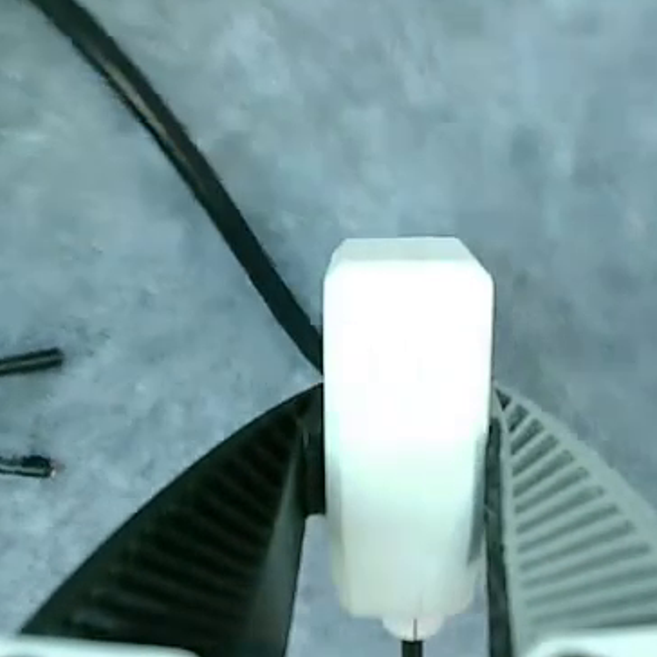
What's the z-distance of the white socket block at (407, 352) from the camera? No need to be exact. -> 10cm.
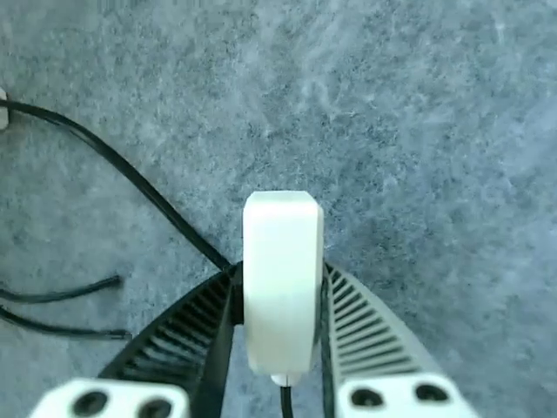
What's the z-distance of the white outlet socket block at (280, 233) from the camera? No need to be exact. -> 10cm.
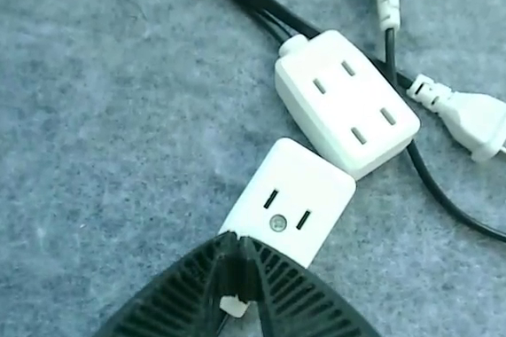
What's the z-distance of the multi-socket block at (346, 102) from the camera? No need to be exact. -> 13cm.
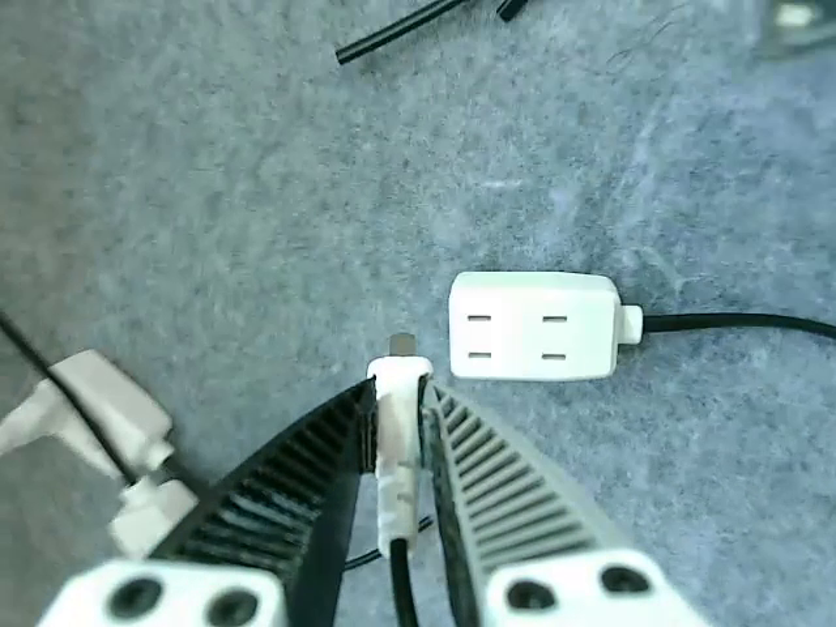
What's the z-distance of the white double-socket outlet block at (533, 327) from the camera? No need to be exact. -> 17cm.
